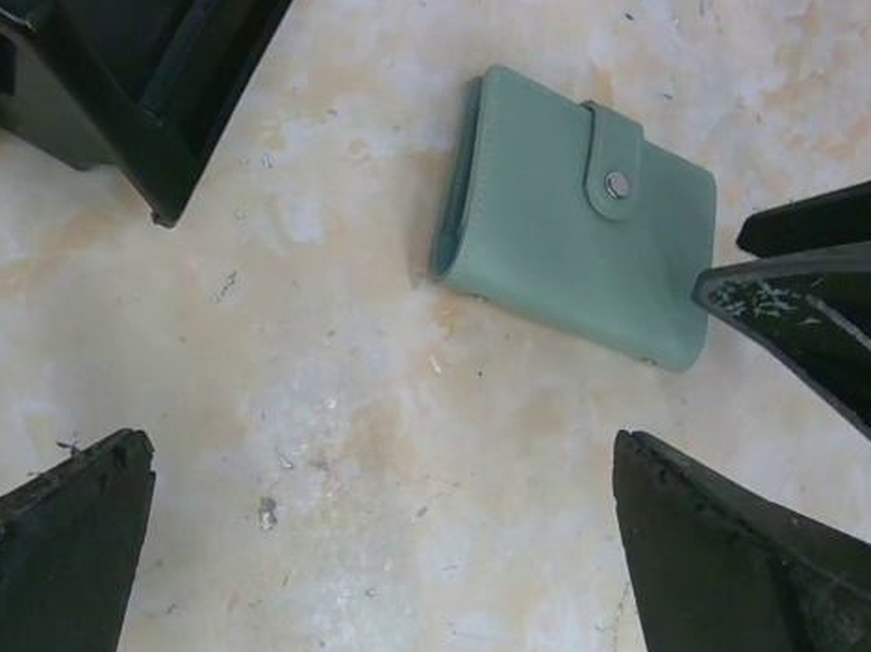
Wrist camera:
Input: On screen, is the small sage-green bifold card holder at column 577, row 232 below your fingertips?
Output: No
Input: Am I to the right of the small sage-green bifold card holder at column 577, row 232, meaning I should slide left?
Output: No
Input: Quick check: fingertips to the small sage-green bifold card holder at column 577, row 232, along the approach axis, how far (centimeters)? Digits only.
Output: 11.5
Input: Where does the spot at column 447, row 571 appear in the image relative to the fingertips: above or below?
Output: Below
